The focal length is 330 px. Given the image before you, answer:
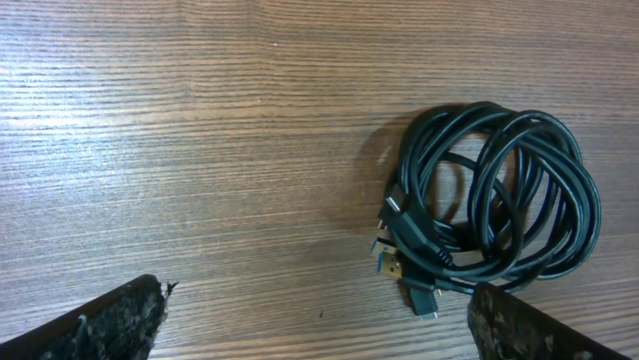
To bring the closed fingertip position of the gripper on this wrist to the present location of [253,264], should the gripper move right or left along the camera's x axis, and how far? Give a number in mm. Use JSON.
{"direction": "left", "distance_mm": 38}

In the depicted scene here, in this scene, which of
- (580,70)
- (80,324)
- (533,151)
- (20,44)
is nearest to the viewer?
(80,324)

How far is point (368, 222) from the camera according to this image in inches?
7.90

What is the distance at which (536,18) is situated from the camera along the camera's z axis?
0.214m

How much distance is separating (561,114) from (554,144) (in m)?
0.044

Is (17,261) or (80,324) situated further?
(17,261)

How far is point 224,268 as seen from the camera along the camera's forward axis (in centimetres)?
18.5

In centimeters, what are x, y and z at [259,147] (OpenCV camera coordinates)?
(-3.5, -1.9, 18.4)

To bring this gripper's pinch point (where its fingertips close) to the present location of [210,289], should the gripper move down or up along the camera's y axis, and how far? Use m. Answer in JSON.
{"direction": "down", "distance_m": 0.028}

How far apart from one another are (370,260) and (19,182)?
19.4 cm

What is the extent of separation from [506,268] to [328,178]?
110mm

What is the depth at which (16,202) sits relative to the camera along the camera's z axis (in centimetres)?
16.1

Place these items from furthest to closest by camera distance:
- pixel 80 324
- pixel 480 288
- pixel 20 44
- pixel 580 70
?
pixel 580 70 > pixel 20 44 > pixel 480 288 > pixel 80 324

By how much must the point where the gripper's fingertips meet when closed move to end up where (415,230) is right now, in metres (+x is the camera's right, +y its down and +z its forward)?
(0.050, -0.008, 0.071)

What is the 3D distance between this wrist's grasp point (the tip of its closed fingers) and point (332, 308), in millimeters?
115

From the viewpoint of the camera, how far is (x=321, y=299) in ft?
0.650

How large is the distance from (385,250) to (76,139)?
0.566ft

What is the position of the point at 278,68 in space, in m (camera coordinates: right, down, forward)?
(-0.024, -0.063, 0.182)

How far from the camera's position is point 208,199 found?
180mm

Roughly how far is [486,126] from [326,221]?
0.115 m

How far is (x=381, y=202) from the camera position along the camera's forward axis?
0.201 meters

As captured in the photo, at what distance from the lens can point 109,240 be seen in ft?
0.561

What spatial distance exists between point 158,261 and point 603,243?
0.309m

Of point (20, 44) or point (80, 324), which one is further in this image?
point (20, 44)

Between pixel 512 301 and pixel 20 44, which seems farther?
pixel 20 44

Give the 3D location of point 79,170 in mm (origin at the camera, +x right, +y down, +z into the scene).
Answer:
(-124, -5, 166)

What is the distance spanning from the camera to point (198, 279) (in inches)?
7.16
